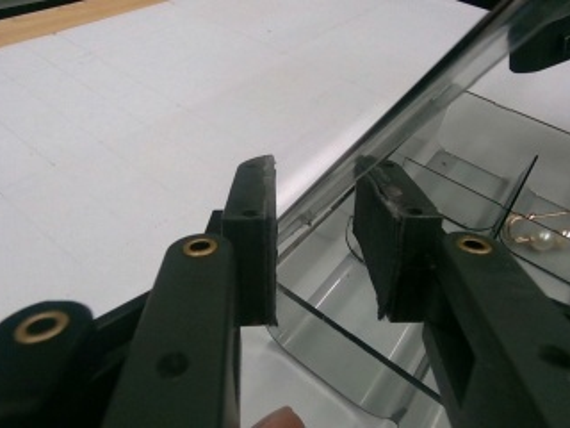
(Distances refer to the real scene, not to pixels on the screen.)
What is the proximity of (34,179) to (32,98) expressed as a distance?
85mm

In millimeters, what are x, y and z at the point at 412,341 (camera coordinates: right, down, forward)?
(56, 56, 169)

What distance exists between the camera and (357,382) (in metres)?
0.16

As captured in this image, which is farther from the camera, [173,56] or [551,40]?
[173,56]

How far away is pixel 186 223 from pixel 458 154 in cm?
18.7

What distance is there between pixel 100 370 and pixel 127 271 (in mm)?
132

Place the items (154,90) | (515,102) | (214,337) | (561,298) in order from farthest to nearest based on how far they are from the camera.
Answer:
(515,102), (154,90), (561,298), (214,337)

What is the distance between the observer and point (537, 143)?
27.9cm

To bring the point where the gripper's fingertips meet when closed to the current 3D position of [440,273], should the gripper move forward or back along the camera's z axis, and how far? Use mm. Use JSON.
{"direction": "back", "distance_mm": 37}

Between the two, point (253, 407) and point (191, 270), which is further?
point (253, 407)

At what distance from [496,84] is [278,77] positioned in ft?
0.64

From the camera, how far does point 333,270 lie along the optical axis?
0.628 feet

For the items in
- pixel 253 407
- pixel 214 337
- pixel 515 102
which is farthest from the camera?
pixel 515 102

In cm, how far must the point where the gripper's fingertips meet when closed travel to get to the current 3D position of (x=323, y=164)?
14.1

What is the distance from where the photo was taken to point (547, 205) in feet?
0.77

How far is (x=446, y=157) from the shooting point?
25.9 cm

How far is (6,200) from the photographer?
0.678ft

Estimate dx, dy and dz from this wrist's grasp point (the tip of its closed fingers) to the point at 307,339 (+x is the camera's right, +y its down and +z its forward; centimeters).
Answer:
(0.2, 5.9, 5.9)

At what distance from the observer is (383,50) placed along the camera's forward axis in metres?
0.36

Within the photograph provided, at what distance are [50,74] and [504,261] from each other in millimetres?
330

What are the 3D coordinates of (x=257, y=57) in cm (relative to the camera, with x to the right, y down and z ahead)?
(-2.4, -13.5, 33.4)

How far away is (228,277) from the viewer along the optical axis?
0.07 metres

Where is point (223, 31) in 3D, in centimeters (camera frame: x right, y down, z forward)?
(-5.8, -17.2, 36.4)

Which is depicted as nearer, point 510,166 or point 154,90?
point 510,166

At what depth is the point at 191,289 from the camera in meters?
0.06

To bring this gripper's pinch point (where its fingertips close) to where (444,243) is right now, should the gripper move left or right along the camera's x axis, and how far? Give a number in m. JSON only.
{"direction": "right", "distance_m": 0.022}

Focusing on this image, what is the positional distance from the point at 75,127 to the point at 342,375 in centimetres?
22.1
